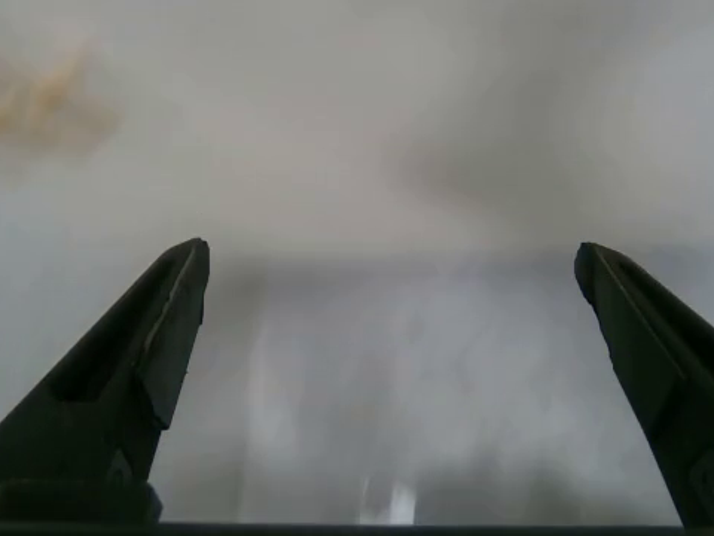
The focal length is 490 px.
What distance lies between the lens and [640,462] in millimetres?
552

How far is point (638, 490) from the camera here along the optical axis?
54.7 cm

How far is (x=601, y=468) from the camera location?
1.882 feet

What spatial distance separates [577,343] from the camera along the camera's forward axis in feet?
2.020

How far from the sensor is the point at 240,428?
90.9 centimetres

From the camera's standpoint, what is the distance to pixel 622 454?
563mm

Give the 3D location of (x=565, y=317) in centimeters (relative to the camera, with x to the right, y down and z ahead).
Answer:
(27.2, 6.5, 62.9)

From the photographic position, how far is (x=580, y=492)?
1.914 ft

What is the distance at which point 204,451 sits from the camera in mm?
843

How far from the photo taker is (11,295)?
2.066 feet
